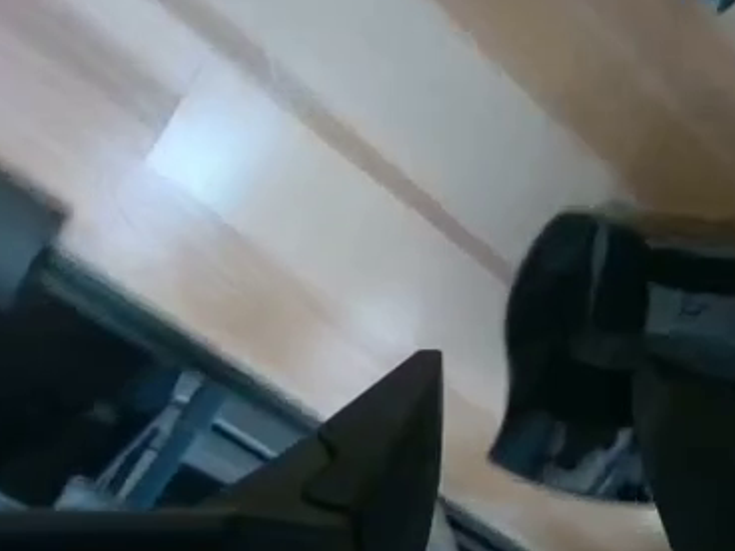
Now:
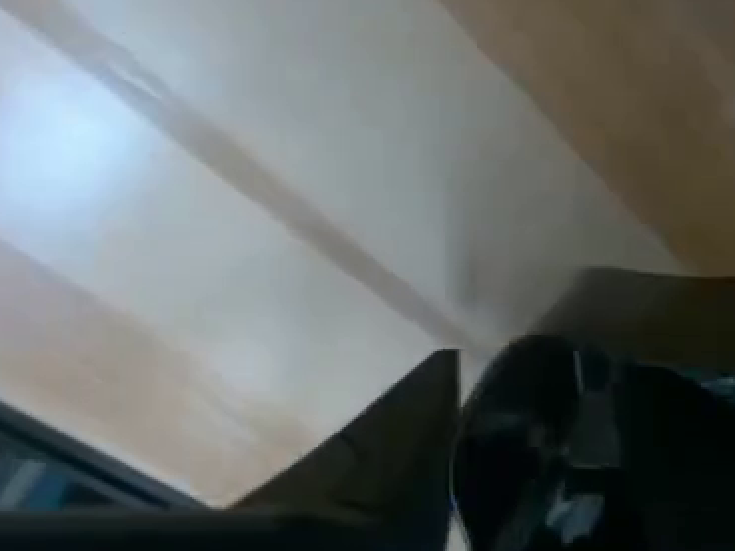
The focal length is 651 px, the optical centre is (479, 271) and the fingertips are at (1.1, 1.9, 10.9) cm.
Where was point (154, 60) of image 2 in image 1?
[294, 63]
